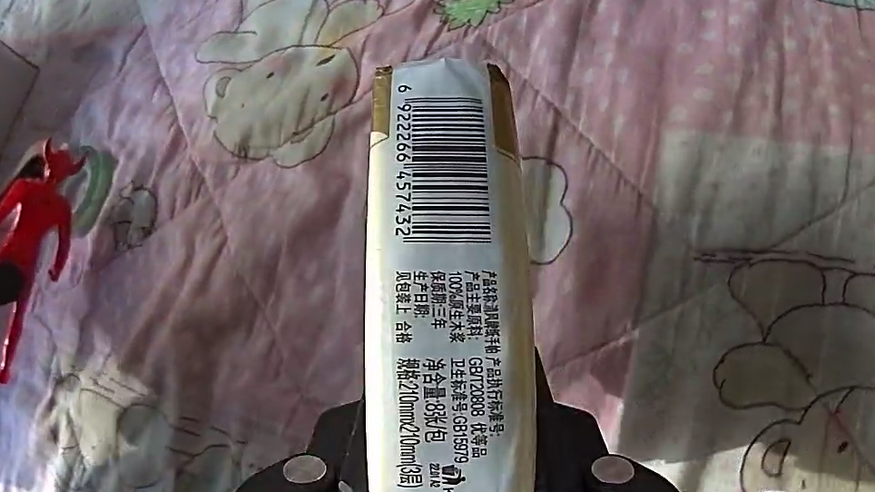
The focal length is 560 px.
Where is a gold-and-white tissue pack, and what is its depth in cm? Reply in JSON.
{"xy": [447, 288], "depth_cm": 7.8}
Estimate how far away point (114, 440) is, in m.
0.19
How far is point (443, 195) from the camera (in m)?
0.08
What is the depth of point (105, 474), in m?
0.18
